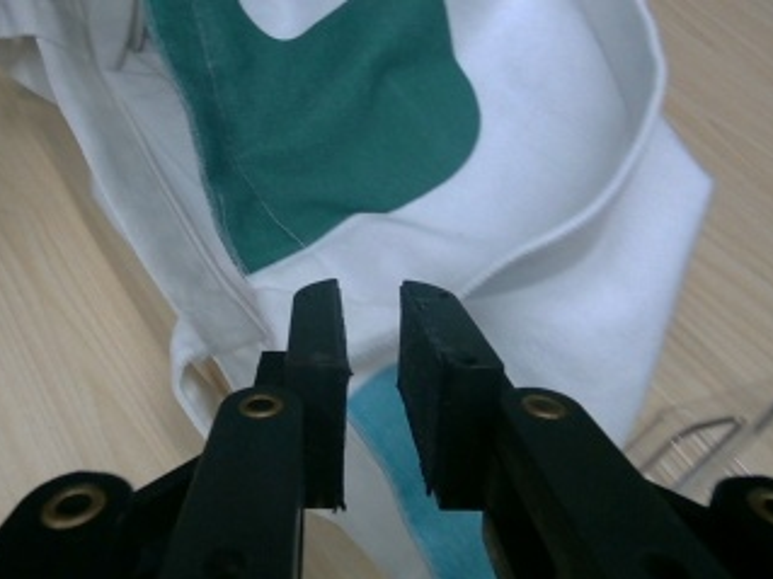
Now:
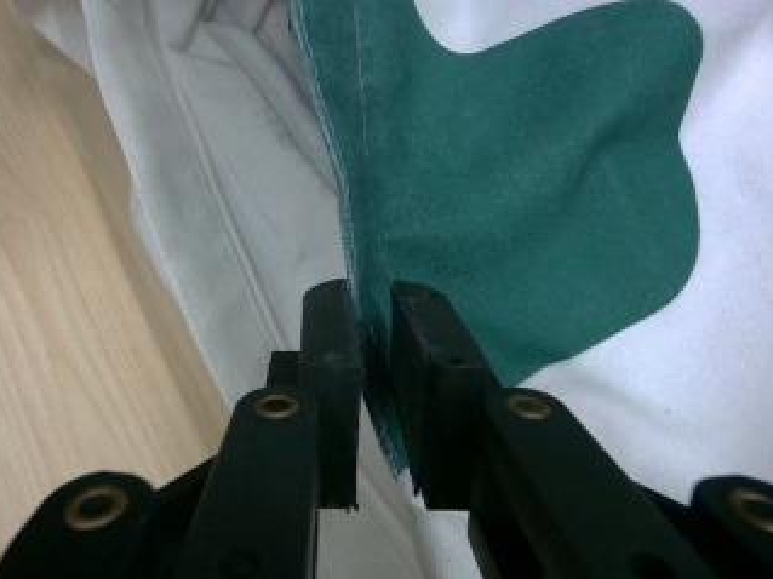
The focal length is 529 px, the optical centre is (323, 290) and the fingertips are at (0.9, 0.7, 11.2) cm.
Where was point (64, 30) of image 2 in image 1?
[33, 76]
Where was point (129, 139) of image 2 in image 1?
[84, 137]
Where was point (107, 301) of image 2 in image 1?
[80, 258]
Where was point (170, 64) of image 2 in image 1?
[109, 81]
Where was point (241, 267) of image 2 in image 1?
[174, 211]
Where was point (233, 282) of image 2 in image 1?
[169, 221]
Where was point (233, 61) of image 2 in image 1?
[154, 72]
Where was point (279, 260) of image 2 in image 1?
[196, 194]
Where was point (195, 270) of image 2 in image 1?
[138, 215]
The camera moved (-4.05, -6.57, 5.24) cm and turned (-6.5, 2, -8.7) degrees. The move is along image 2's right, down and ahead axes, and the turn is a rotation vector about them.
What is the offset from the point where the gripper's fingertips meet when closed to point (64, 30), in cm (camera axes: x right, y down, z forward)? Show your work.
Same point in image 1: (33, 76)
Lens distortion: small
Corrected for the turn = (33, 76) rotated by (6.5, -2, 8.7) degrees = (34, -50)
Shift in y = -50 − 30 = -80 px
Pixels from centre = -50 − 290 = -340 px
Depth = (focal length × move down − pixels from centre × move ahead) ÷ shift = (529 × (-6.57) − (-340) × 5.24) ÷ (-80) = (-3475.53 − (-1781.6)) ÷ (-80) = -1693.93 ÷ (-80) = 21.2 cm
Right of the camera = (x − centre x) × depth ÷ focal length = (64 − 323) × 21.2 ÷ 529 = -10.4 cm
Down from the camera = (y − centre y) × depth ÷ focal length = (30 − 290) × 21.2 ÷ 529 = -10.4 cm
Offset = (right, down, depth) − fingertips = (-10.4, -10.4, 21.2) − (0.9, 0.7, 11.2) = (-11.3, -11.1, 10.0) cm
Would closing now pinch that exact spot? no
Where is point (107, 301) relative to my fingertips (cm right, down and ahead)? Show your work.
Same point in image 1: (80, 258)
Lens distortion: small
Corrected for the turn = (80, 258) rotated by (6.5, -2, 8.7) degrees = (65, 157)
Shift in y = 157 − 301 = -144 px
Pixels from centre = 157 − 290 = -133 px
Depth = (focal length × move down − pixels from centre × move ahead) ÷ shift = (529 × (-6.57) − (-133) × 5.24) ÷ (-144) = (-3475.53 − (-696.92)) ÷ (-144) = -2778.61 ÷ (-144) = 19.3 cm
Right of the camera = (x − centre x) × depth ÷ focal length = (107 − 323) × 19.3 ÷ 529 = -7.9 cm
Down from the camera = (y − centre y) × depth ÷ focal length = (301 − 290) × 19.3 ÷ 529 = 0.4 cm
Offset = (right, down, depth) − fingertips = (-7.9, 0.4, 19.3) − (0.9, 0.7, 11.2) = (-8.8, -0.3, 8.1) cm
Would closing now pinch that exact spot? no
